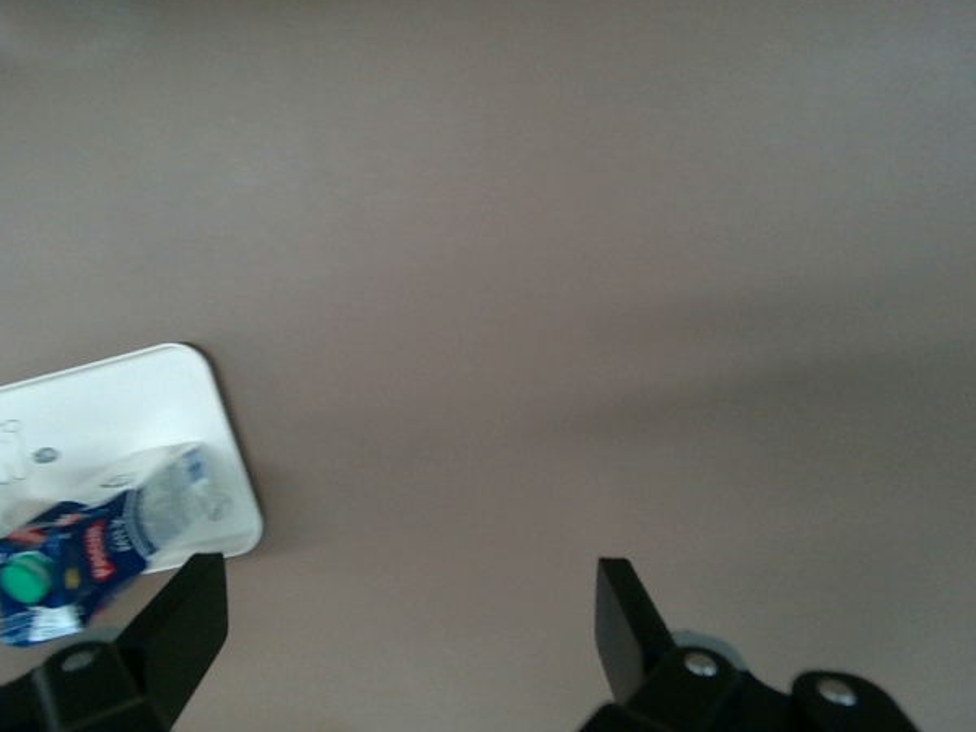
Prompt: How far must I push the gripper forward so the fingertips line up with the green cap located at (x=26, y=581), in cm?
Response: About 25.2 cm.

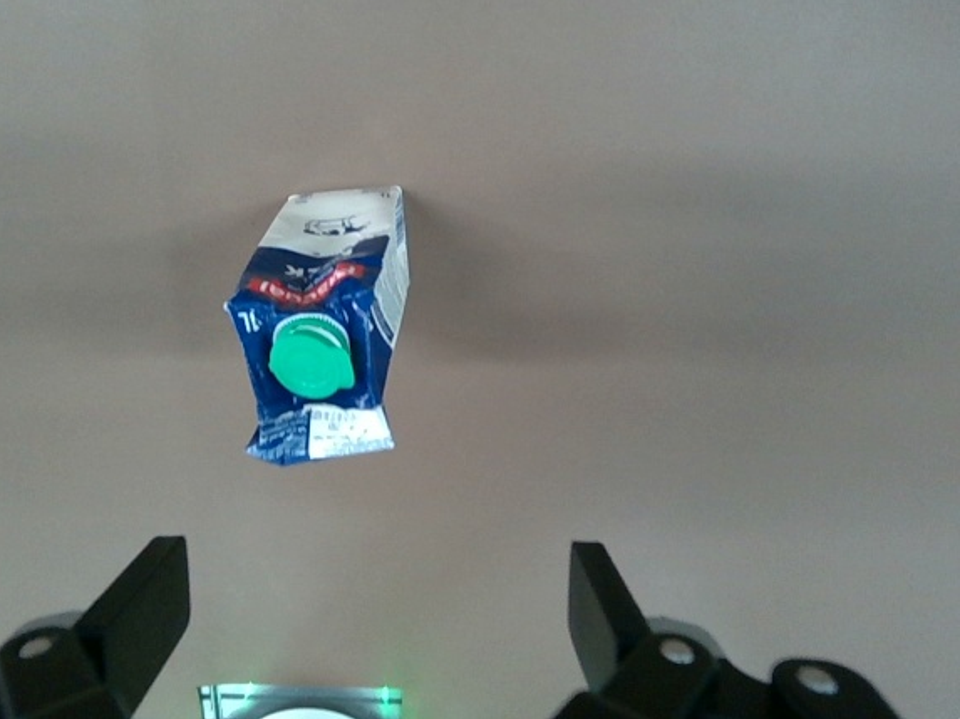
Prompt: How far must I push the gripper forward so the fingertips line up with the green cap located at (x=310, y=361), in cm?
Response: About 9.5 cm.

